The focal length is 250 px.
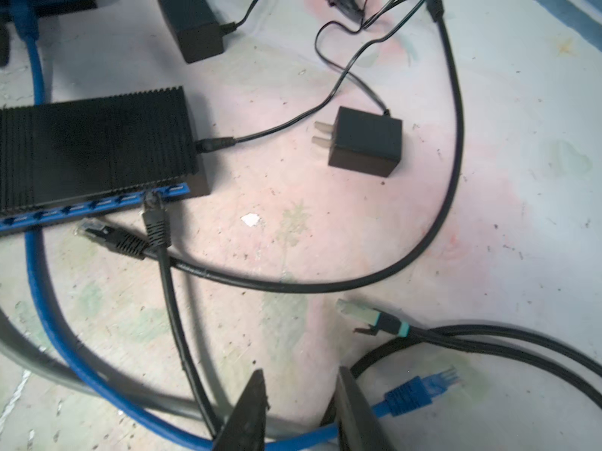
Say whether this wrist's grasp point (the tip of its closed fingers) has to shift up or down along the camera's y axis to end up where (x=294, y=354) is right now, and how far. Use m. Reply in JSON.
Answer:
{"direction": "down", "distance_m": 0.022}

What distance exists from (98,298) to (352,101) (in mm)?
235

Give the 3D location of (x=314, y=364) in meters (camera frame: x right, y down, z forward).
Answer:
(0.008, 0.083, 0.158)

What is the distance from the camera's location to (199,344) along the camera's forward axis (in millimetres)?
153

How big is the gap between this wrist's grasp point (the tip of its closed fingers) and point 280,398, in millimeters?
73

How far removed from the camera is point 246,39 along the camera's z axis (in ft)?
0.77

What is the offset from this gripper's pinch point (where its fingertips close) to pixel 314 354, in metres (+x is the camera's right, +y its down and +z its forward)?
(0.011, 0.023, 0.068)

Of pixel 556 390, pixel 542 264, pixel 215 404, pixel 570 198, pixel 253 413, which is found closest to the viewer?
pixel 253 413

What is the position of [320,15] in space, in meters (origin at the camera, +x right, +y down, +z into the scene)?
(0.019, -0.191, 0.256)

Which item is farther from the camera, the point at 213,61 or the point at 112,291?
the point at 213,61

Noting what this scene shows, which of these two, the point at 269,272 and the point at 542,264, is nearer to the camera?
the point at 269,272

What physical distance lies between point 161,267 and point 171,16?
7.09 inches

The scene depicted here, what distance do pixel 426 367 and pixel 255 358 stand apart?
0.367 ft

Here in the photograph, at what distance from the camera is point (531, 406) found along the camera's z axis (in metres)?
0.17

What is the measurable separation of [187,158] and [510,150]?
0.877 ft

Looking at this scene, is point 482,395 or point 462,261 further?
point 462,261

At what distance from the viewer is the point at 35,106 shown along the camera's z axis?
0.518 ft

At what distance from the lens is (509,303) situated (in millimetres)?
186

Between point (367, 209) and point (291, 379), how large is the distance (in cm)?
12.3

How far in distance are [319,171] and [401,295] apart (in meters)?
0.10

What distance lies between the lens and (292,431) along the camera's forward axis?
0.14m

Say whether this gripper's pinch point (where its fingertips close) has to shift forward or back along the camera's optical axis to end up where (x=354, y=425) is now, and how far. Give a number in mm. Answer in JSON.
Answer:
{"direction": "back", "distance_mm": 28}

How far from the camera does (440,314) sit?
0.582ft

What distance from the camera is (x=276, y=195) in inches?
7.52

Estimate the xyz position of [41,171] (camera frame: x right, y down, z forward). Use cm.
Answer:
(-15.0, -2.9, 14.6)

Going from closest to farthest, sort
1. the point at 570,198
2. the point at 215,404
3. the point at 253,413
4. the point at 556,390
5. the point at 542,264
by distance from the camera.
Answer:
the point at 253,413
the point at 215,404
the point at 556,390
the point at 542,264
the point at 570,198

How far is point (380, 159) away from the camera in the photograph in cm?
18.4
